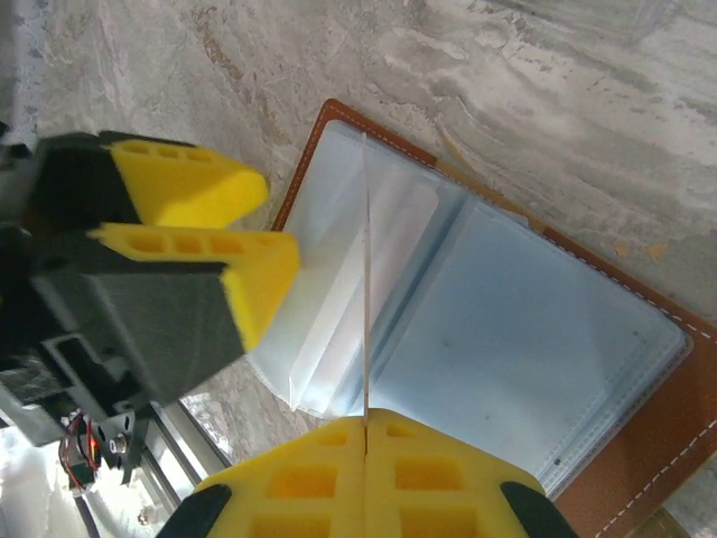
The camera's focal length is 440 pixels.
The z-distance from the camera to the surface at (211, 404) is 24.2cm.
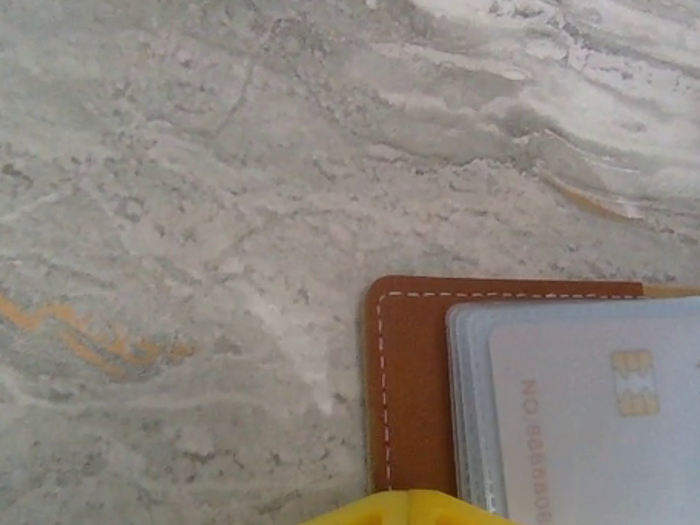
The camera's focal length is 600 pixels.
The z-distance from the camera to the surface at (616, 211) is 12.4cm.
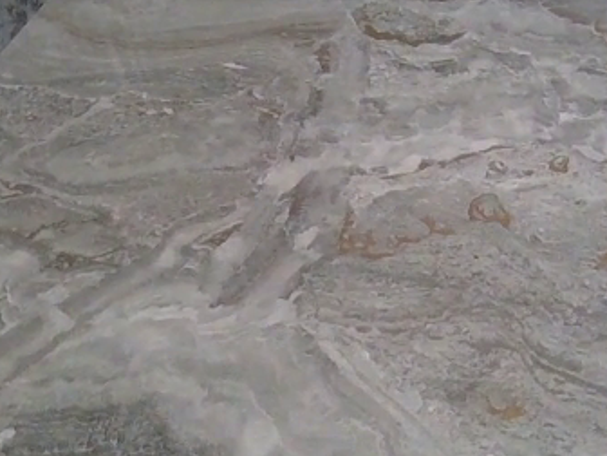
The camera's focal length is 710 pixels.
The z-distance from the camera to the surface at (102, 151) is 28.3cm.
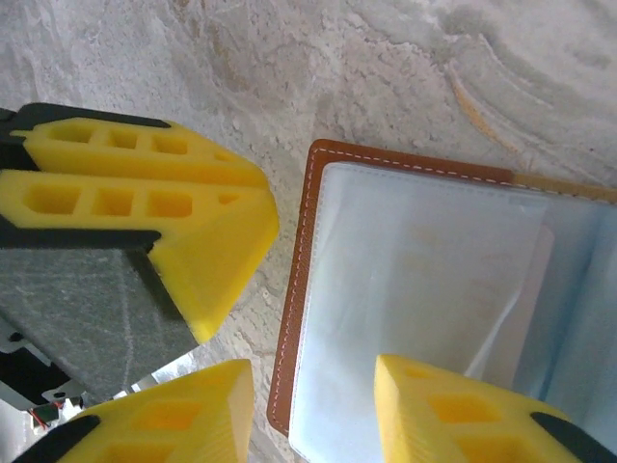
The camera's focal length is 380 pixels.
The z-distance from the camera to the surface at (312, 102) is 12.1cm.
